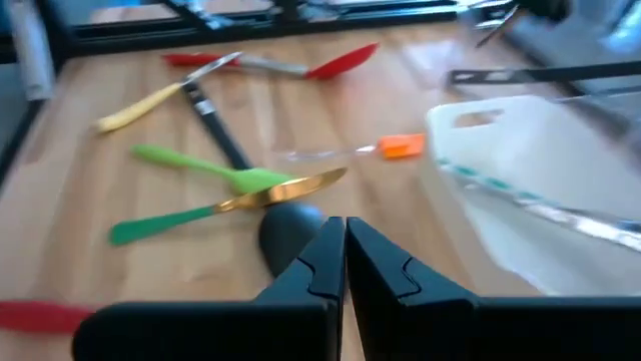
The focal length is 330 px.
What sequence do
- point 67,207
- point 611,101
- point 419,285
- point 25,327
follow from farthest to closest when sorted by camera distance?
point 611,101, point 67,207, point 25,327, point 419,285

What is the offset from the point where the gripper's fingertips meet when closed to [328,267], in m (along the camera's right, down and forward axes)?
(-0.009, 0.001, -0.039)

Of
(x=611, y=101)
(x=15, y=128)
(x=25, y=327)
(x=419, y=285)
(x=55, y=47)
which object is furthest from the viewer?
(x=55, y=47)

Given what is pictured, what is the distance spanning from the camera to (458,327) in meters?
0.041

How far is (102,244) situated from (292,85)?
30.8cm

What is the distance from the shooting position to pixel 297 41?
22.15 inches

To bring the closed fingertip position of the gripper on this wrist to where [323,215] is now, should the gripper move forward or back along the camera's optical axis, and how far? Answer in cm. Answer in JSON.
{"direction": "forward", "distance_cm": 21.8}

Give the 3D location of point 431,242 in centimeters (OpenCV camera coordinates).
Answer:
(10.7, 6.1, 30.9)

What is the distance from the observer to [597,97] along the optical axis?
1.475 feet

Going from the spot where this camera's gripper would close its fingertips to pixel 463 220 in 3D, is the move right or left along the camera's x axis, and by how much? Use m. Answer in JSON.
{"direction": "right", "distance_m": 0.111}

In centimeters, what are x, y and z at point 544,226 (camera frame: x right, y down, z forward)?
(22.0, 4.7, 31.6)

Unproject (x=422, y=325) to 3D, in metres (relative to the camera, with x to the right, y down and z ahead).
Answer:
(0.016, 0.023, 0.051)

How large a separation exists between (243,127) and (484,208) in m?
0.290

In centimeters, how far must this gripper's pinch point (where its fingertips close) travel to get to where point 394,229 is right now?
22.0

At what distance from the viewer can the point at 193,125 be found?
0.412m

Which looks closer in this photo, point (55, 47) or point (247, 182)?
point (247, 182)

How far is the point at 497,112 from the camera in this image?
0.354m

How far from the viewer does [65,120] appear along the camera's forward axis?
1.355 feet

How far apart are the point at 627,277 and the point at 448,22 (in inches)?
20.29

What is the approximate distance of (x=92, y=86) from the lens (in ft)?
1.525

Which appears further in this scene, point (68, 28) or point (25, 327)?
point (68, 28)

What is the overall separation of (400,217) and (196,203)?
206 millimetres

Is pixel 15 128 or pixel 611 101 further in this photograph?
pixel 611 101

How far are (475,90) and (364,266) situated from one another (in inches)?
18.05

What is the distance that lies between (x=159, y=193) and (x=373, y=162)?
0.768 ft

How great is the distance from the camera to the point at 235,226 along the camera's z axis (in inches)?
12.44

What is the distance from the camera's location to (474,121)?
36.0 centimetres
